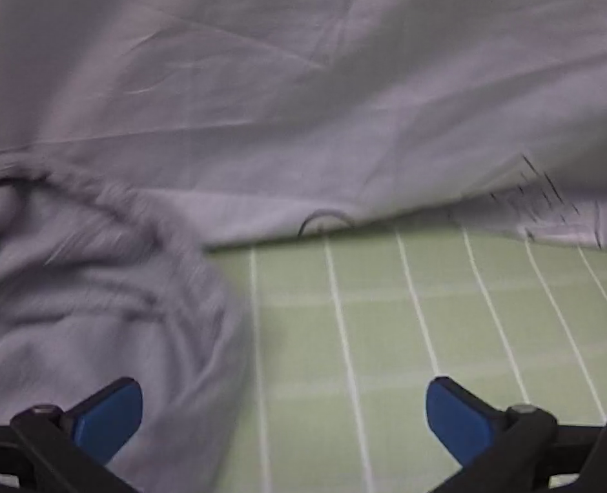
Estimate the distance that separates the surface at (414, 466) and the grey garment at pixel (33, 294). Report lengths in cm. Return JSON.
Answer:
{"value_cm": 18.4}
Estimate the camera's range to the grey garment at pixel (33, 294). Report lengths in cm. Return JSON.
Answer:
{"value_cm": 19.9}
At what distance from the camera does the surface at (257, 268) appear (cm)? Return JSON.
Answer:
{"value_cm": 23.8}
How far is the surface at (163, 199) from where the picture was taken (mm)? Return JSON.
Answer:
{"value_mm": 234}
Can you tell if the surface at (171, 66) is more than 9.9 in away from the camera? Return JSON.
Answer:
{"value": false}
